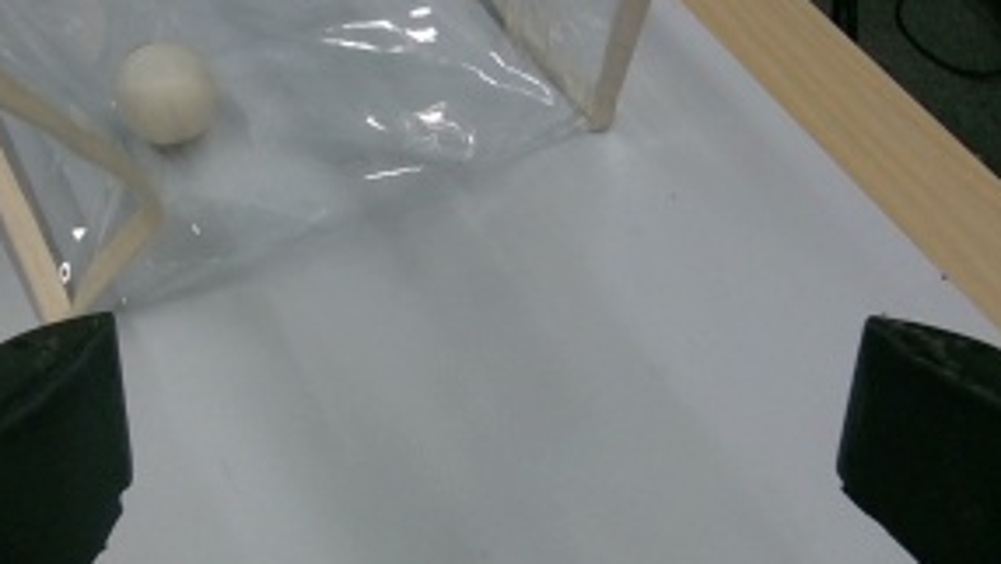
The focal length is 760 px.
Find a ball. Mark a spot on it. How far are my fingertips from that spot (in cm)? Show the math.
Where the fingertips would meet: at (479, 341), depth ≈ 11.2 cm
Ball: at (166, 92), depth ≈ 30.6 cm
Ahead = object depth - fingertip depth = 30.6 - 11.2 = 19.4 cm
Right of the fingertips ≈ -11.0 cm
Down from the fingertips ≈ -8.9 cm
Straight-line distance = √(ahead² + right² + down²) = √(19.4² + (-11.0)² + (-8.9)²) = 24.0 cm
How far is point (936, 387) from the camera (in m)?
0.077
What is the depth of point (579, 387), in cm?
28.1
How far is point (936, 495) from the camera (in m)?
0.079
